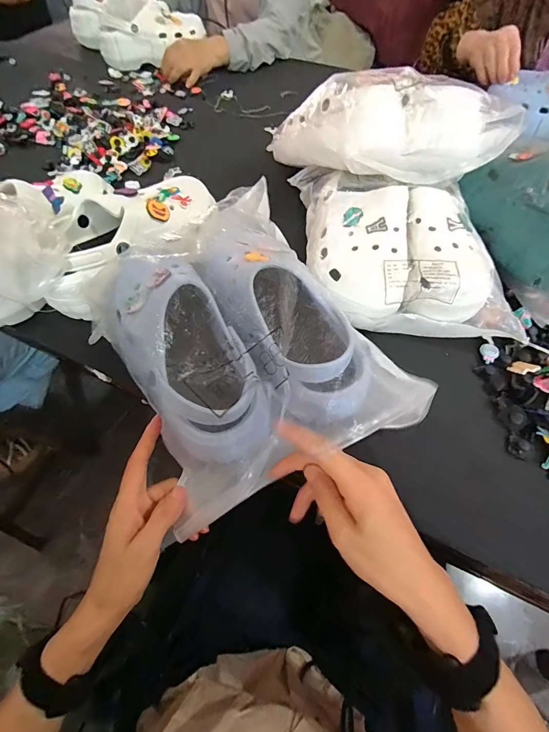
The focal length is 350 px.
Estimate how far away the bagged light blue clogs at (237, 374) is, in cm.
34.4
